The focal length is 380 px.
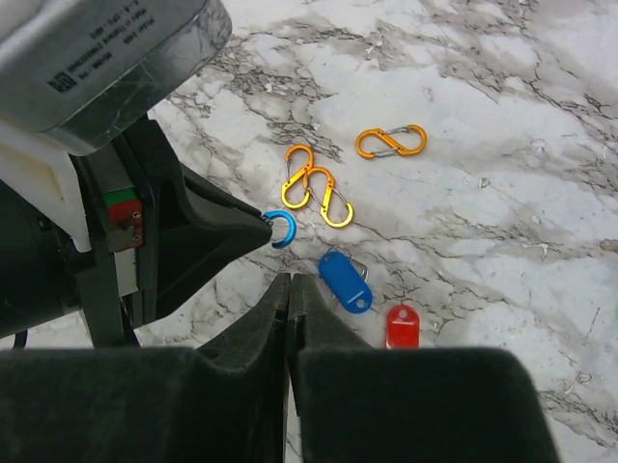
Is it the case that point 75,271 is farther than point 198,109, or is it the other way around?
point 198,109

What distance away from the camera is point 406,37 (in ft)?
0.98

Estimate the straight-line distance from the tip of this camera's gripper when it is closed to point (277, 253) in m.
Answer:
0.14

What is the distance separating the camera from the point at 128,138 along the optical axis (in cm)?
10.4

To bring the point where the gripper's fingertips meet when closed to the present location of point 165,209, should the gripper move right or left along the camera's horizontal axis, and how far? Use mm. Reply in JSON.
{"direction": "left", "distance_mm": 41}

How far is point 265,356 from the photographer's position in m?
0.07

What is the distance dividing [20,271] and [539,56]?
33.0 centimetres

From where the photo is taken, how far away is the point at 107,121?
72mm

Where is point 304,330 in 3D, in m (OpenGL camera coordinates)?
(-0.001, -0.022, -0.088)

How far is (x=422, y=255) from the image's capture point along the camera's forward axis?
0.26 m

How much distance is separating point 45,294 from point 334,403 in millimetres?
114

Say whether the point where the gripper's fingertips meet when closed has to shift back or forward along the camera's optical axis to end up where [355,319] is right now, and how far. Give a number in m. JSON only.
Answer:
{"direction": "forward", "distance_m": 0.117}

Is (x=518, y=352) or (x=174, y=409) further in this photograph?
(x=518, y=352)

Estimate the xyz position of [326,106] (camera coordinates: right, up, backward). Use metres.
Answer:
(0.013, 0.100, -0.300)

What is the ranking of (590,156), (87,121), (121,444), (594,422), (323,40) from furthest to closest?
1. (323,40)
2. (590,156)
3. (594,422)
4. (87,121)
5. (121,444)

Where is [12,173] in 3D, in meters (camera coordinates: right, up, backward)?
(-0.064, 0.013, -0.080)

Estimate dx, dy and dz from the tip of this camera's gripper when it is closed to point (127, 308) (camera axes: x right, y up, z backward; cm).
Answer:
(-6.8, -1.2, -0.5)

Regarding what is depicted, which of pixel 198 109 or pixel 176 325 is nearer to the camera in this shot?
pixel 176 325

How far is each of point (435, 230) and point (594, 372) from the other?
0.13m

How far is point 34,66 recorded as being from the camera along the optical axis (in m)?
0.06

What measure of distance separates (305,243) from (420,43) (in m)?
0.18

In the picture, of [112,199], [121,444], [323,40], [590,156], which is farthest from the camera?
[323,40]

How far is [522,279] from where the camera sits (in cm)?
24.8

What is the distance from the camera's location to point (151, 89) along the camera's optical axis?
71 mm

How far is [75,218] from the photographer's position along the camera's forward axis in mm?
90

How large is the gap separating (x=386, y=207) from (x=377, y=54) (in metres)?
0.13
